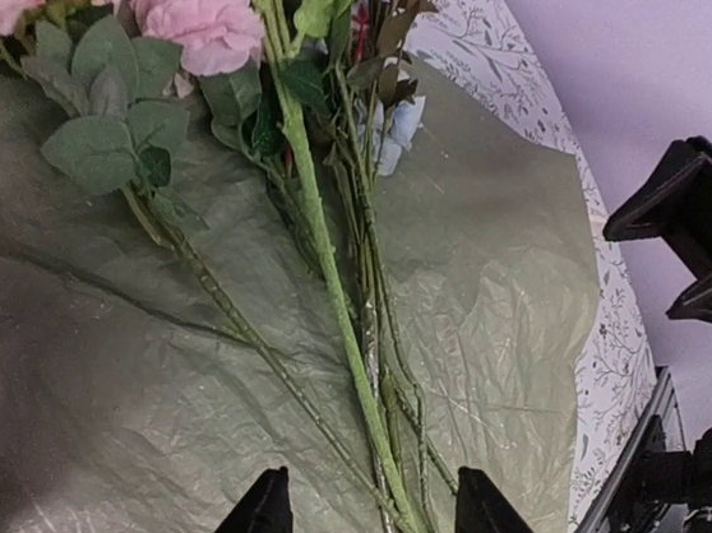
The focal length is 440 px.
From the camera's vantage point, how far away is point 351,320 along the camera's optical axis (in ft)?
0.762

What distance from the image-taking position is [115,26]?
15.3cm

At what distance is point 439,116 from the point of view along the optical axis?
32.3 centimetres

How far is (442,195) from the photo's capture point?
0.299 m

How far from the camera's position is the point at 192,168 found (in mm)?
210

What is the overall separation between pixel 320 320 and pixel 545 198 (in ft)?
0.776

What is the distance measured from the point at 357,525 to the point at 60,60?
26.3 cm

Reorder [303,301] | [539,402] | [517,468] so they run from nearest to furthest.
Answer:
[303,301] → [517,468] → [539,402]

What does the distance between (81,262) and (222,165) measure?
0.300ft

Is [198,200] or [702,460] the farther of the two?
[702,460]

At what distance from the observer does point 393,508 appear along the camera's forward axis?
0.213m

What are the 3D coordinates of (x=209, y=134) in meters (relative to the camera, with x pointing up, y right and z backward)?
(0.072, -0.080, -0.220)

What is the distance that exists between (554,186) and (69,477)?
0.405 m

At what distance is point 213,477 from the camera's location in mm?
167

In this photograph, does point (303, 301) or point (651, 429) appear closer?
point (303, 301)

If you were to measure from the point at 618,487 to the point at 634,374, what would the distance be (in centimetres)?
15.1

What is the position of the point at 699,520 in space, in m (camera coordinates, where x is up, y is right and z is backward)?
(-0.448, 0.599, -0.502)

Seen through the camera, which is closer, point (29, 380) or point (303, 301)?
point (29, 380)

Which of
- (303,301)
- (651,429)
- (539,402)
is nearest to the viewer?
(303,301)

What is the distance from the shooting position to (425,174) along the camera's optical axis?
29.8 centimetres

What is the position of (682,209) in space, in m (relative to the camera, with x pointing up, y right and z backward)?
(0.036, 0.201, -0.215)

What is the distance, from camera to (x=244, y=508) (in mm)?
74

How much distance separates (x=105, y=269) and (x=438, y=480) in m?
0.221
